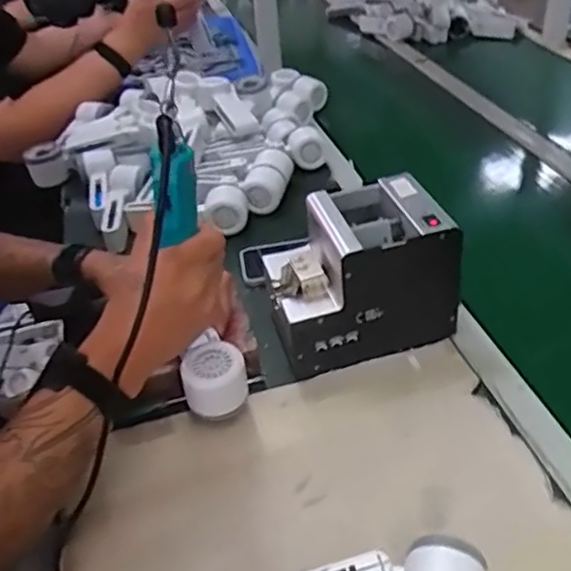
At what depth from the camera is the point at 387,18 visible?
1.454 m

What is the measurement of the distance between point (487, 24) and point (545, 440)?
119.8cm

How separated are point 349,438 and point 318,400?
59 millimetres

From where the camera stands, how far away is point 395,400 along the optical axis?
2.062 feet

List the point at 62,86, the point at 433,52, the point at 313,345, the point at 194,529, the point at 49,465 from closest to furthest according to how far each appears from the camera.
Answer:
1. the point at 49,465
2. the point at 194,529
3. the point at 313,345
4. the point at 62,86
5. the point at 433,52

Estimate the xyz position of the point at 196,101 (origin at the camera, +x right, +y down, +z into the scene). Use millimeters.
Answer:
(-136, -287, 1021)

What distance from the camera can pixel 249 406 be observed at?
627 mm

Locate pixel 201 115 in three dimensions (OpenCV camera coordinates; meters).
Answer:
(-0.125, -0.259, 0.995)

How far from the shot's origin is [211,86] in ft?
3.379

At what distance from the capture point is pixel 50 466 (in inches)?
19.09

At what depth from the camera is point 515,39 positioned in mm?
1458

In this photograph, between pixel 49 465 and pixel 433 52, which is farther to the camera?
pixel 433 52

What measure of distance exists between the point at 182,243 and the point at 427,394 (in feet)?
0.919

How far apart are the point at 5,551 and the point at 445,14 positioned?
1381 mm

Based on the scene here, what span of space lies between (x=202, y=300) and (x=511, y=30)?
1251mm

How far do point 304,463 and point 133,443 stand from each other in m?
0.160

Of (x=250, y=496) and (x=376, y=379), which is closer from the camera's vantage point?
(x=250, y=496)

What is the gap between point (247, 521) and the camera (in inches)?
21.24

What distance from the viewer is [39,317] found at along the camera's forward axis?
0.704m

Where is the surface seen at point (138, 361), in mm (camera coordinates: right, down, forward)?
(-118, 62, 542)

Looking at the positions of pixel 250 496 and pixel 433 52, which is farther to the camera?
pixel 433 52

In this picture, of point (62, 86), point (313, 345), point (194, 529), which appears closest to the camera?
point (194, 529)

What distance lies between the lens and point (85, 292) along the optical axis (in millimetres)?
696
